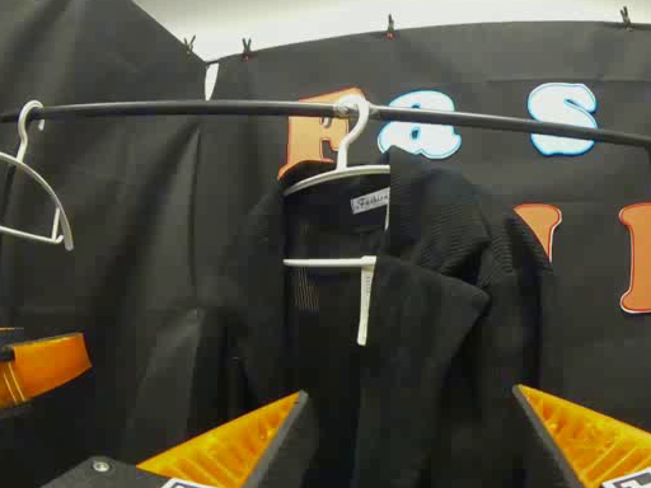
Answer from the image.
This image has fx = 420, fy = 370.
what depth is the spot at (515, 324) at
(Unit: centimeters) 25.0
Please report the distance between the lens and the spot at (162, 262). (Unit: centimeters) 124.0
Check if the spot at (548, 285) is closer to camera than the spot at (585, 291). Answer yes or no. Yes.
